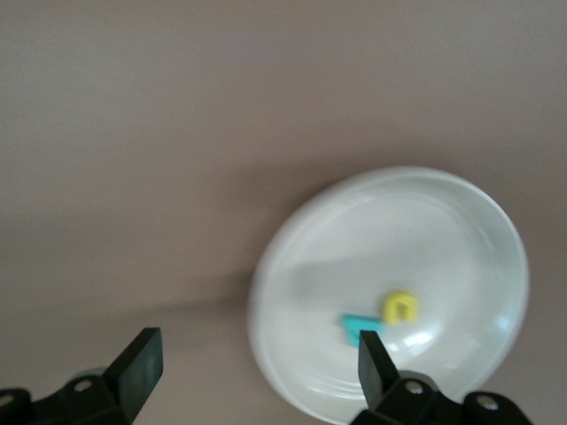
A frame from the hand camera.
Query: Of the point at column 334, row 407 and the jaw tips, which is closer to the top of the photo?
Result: The jaw tips
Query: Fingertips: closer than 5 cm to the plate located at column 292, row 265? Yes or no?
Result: No
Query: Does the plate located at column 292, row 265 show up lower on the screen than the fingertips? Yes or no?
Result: No
